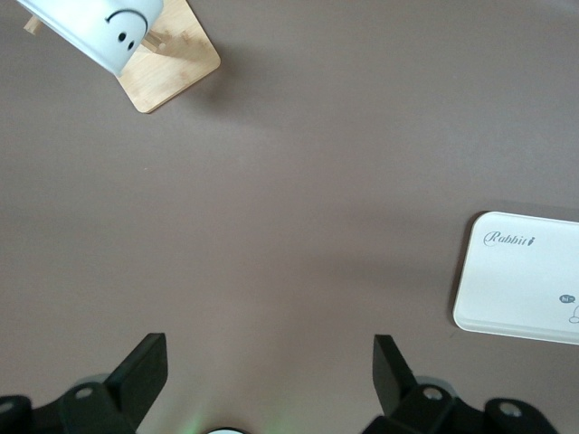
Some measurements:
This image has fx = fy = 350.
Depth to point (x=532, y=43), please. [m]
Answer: 0.553m
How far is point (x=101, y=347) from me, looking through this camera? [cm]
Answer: 65.6cm
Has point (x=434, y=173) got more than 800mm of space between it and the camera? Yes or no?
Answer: No
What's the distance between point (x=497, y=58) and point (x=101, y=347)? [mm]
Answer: 857mm
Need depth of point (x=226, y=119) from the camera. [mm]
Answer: 581mm
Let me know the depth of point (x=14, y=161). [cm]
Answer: 59.9cm
